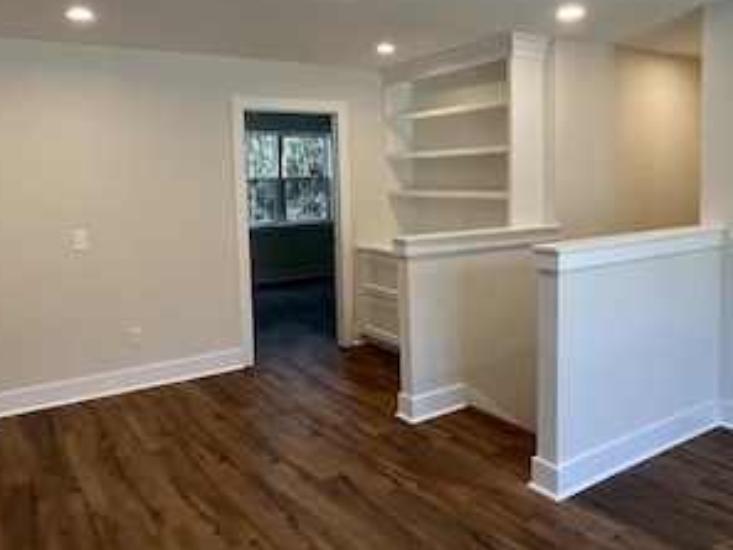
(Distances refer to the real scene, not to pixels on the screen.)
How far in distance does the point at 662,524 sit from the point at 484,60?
3.03m

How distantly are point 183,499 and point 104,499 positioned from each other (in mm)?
355

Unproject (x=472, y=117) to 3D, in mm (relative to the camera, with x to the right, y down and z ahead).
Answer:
(854, -1250, 4832)

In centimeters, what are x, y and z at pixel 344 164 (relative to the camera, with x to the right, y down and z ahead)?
(-14, -92, 516)

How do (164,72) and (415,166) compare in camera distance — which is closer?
(164,72)

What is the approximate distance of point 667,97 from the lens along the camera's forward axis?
4550 mm

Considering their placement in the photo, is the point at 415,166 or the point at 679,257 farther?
the point at 415,166

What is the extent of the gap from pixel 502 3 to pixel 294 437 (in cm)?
255

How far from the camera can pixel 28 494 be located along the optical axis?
318 centimetres

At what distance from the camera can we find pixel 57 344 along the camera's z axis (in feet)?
14.2

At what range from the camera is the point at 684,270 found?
313cm

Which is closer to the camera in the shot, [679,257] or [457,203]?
[679,257]

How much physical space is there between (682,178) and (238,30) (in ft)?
11.3

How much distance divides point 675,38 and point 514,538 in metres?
3.31

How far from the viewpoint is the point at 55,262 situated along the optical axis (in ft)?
14.0

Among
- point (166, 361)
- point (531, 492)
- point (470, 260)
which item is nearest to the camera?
point (531, 492)

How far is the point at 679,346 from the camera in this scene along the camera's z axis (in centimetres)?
319

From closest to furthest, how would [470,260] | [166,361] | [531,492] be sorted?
1. [531,492]
2. [470,260]
3. [166,361]

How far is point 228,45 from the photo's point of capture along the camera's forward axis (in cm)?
420

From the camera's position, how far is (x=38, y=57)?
404 cm

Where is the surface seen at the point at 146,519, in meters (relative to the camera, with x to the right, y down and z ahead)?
(-0.88, 0.99, 2.89)

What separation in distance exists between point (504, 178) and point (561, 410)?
2.34m

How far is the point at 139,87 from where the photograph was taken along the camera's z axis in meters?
4.33
